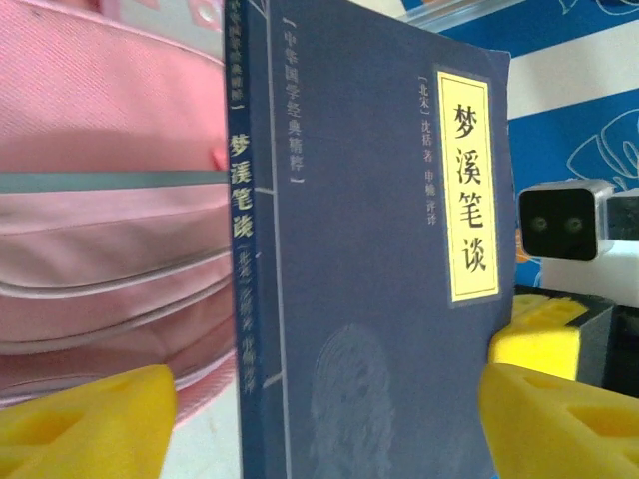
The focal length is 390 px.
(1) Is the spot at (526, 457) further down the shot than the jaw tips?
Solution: yes
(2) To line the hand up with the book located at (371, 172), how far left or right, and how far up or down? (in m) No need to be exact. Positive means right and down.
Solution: (0.02, -0.03)
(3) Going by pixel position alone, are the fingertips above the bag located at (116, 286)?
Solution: no
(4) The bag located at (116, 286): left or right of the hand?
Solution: left
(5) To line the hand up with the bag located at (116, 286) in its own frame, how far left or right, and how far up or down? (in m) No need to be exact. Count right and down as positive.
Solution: (-0.11, 0.04)
